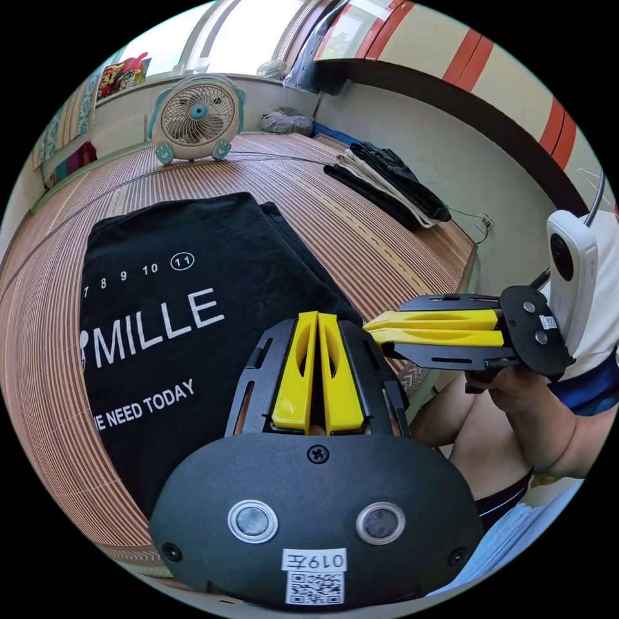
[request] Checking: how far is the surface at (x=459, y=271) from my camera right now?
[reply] 524 millimetres.
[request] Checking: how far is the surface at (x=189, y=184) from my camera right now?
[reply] 338 millimetres.
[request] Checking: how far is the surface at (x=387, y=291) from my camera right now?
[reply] 321 millimetres.
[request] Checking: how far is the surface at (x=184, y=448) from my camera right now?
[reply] 118 millimetres.
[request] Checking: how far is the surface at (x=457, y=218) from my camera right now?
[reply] 1042 millimetres.
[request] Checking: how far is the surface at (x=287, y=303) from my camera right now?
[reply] 223 millimetres.
